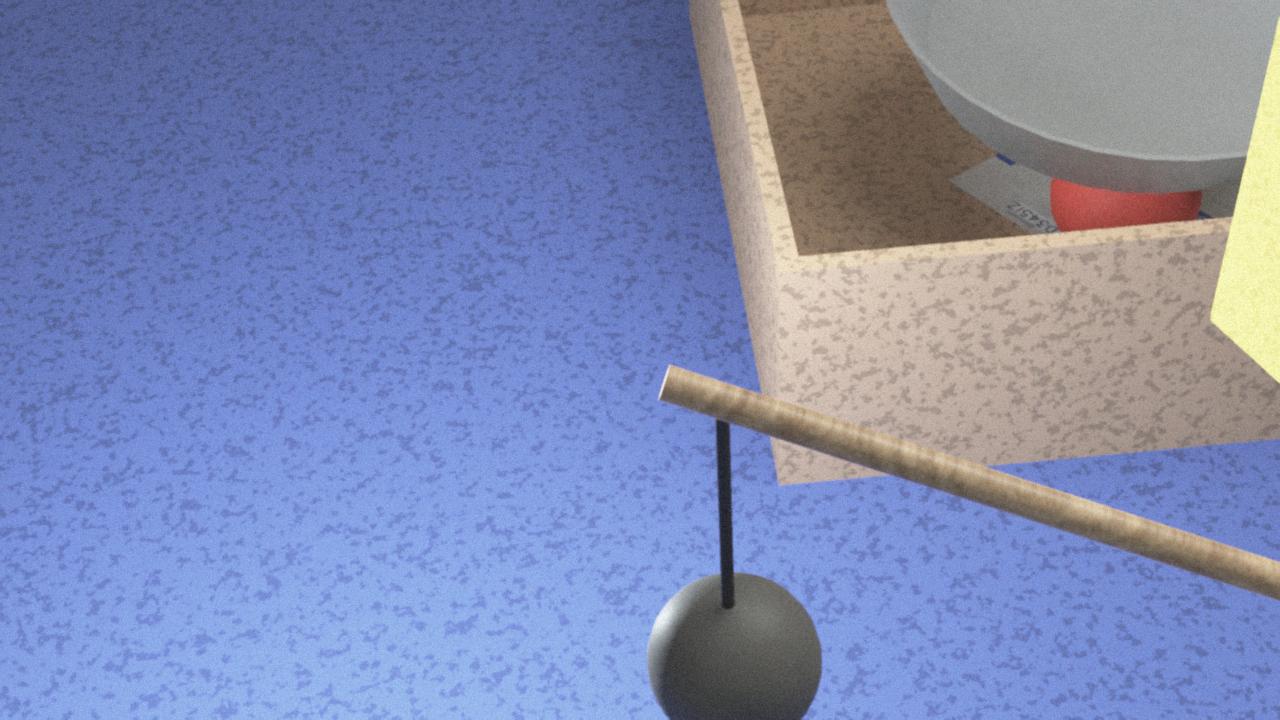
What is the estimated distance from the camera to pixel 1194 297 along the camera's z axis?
0.670m

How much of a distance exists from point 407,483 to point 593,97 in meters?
0.314

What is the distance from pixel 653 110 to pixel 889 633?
15.46 inches

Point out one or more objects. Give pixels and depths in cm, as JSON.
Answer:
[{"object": "ball", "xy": [734, 653], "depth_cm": 25.3}]

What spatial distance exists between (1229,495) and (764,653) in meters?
0.509

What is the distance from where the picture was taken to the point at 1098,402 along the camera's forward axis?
0.706 m

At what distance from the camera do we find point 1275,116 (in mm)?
358

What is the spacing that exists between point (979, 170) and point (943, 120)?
0.050 m

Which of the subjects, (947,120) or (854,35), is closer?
(947,120)

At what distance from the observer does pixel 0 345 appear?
82.5cm

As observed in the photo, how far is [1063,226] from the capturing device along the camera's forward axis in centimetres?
79.8

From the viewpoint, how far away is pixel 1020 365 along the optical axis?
68.8 cm

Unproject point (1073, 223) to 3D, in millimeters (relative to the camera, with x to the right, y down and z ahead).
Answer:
(206, -65, 790)

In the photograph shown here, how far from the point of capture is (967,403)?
2.298 feet

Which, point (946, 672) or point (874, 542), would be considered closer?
point (946, 672)

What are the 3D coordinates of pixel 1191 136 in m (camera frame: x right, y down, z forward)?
(0.256, -0.104, 0.771)

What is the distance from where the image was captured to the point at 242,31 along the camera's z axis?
1.040m

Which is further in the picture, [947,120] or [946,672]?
[947,120]
